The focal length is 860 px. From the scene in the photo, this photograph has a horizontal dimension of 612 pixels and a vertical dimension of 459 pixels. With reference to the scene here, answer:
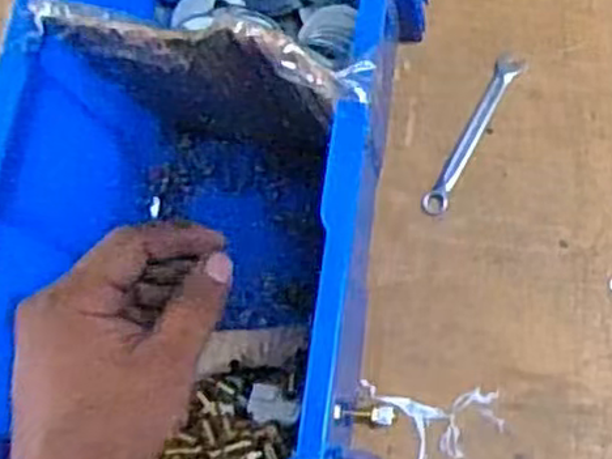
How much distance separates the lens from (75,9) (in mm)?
489

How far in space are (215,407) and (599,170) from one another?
0.29 m

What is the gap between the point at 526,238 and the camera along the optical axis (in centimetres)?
58.6

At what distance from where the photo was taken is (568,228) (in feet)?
1.91

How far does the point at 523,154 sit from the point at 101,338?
323 millimetres

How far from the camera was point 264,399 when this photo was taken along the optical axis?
1.821ft

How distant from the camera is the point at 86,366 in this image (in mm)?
399

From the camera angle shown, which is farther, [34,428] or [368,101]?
[368,101]

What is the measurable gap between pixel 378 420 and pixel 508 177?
0.18m

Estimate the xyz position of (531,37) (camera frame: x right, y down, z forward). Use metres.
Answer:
(0.169, -0.144, 0.622)

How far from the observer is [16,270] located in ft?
1.66

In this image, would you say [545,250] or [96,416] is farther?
[545,250]

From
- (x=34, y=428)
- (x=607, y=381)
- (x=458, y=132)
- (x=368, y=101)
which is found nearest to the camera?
(x=34, y=428)

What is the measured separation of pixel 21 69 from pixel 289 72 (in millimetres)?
134

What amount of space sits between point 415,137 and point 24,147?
0.835ft

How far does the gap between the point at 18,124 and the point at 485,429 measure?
324 millimetres

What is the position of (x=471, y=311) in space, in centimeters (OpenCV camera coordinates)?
(11.3, 5.6, 58.3)

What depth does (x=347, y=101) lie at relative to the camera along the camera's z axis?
17.65 inches

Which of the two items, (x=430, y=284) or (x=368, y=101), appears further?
(x=430, y=284)

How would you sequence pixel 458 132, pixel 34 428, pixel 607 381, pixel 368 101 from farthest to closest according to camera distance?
pixel 458 132, pixel 607 381, pixel 368 101, pixel 34 428

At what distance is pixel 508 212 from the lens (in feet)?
1.94

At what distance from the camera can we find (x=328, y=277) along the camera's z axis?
428 millimetres

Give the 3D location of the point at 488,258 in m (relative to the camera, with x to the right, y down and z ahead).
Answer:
(0.126, 0.021, 0.588)
